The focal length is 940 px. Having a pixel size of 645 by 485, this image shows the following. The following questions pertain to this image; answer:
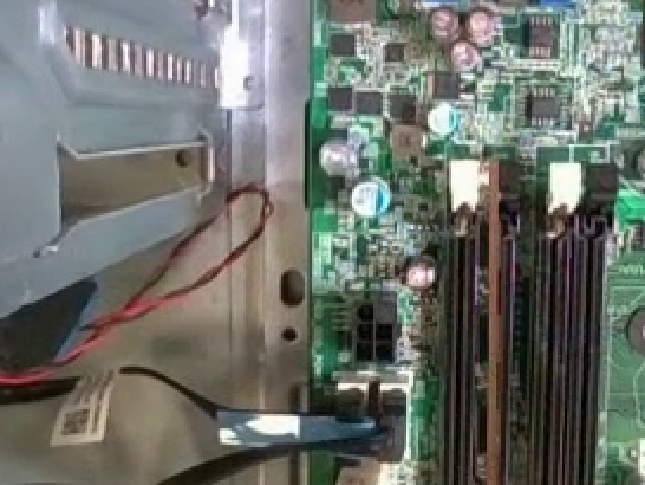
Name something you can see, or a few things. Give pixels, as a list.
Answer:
- ram [494,365]

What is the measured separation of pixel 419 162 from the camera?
212mm

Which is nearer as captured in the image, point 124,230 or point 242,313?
point 124,230

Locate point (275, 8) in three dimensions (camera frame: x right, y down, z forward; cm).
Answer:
(-1.1, -5.5, 22.2)

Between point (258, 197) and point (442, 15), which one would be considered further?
point (258, 197)

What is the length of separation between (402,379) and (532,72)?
7.6 centimetres

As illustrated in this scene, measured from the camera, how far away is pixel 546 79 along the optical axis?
20.8cm

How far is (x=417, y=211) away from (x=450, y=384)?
1.59 inches

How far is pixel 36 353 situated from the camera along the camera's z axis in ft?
0.626

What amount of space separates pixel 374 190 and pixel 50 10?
103mm

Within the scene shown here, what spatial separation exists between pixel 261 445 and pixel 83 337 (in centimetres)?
5.2

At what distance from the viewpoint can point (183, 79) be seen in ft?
0.590

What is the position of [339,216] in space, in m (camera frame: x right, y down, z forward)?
(0.004, -0.006, 0.216)

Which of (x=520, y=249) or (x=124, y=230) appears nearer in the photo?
(x=124, y=230)

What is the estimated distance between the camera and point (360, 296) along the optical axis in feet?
0.714

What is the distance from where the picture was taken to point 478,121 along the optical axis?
0.690 ft

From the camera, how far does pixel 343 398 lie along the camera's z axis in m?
0.215

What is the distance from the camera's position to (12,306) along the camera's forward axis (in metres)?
0.112
